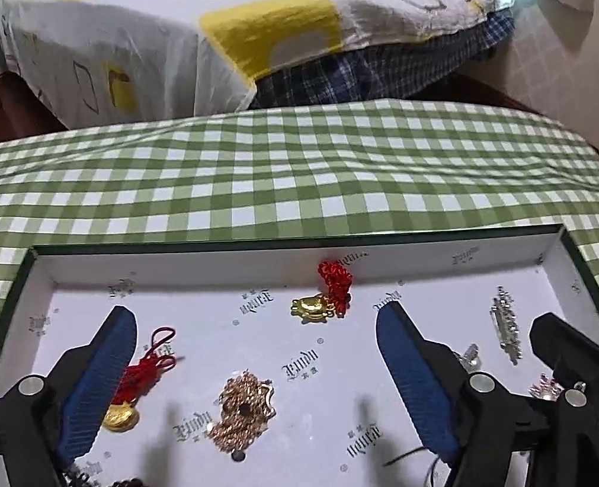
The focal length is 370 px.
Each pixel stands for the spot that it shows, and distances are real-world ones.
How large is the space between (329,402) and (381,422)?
28mm

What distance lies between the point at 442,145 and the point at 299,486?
324 millimetres

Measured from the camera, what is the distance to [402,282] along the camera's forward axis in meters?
0.206

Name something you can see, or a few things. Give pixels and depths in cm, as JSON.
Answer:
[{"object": "gold filigree pendant", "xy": [244, 411], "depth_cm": 15.2}, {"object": "bed", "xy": [241, 15], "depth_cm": 35.3}]

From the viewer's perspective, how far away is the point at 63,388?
0.070 metres

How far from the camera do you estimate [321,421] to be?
15.5 cm

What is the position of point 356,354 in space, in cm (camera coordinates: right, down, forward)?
(3.0, 5.6, 17.8)

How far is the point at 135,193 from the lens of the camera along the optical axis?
24.7 cm

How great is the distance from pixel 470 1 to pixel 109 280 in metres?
1.236

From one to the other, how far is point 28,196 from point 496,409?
0.322 m

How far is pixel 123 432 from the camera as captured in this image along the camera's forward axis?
0.140 meters

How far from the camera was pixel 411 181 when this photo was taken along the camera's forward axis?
10.05 inches

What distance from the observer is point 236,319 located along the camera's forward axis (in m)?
0.186

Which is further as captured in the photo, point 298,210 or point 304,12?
point 304,12

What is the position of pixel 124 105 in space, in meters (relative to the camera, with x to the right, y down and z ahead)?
(-0.281, -0.221, 0.508)

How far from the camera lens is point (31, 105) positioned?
4.359 ft

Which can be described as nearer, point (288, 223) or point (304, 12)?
point (288, 223)
